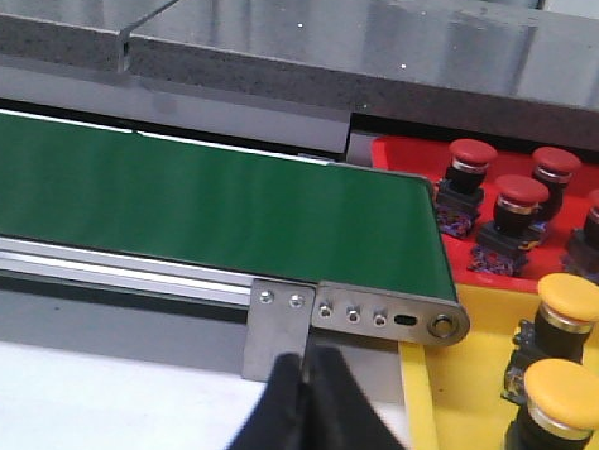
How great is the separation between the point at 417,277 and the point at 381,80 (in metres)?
0.30

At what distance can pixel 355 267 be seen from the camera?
0.34 meters

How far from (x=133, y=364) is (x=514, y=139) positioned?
0.43 metres

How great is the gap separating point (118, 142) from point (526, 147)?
0.39 m

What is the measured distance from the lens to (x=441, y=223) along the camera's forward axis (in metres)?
0.53

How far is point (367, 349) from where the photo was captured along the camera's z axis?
38.7 centimetres

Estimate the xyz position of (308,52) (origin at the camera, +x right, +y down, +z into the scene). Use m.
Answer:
(0.010, -0.173, 0.627)

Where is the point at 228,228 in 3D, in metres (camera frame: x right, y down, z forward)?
(-0.041, 0.002, 0.357)

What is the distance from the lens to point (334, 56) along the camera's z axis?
24.61 inches

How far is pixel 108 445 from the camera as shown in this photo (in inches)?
11.96

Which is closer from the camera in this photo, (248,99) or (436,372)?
(436,372)

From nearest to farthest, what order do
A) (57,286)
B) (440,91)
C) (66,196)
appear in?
(66,196) < (57,286) < (440,91)

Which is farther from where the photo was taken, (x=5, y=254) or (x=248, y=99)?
(x=248, y=99)

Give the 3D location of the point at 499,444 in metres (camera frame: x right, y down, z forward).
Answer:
(0.108, 0.118, 0.335)

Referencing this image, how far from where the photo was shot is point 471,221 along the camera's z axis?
51.5cm

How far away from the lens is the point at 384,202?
413 mm

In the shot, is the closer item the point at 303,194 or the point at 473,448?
the point at 473,448

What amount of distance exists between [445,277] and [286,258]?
8.8cm

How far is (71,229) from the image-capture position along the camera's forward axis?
0.34 metres

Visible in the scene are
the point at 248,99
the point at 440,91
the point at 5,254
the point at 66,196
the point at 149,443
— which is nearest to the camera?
the point at 149,443

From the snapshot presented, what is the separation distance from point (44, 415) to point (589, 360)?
1.074ft

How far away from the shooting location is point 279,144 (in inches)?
25.60

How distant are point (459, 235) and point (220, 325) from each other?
9.13 inches
